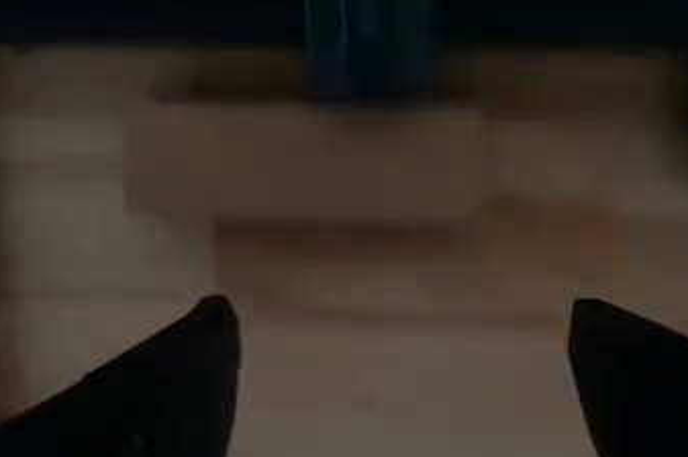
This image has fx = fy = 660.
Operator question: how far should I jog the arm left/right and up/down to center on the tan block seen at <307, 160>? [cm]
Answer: Translate 2.0 cm left and 2.0 cm up.
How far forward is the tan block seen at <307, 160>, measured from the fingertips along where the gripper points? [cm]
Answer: 3.8 cm or so.
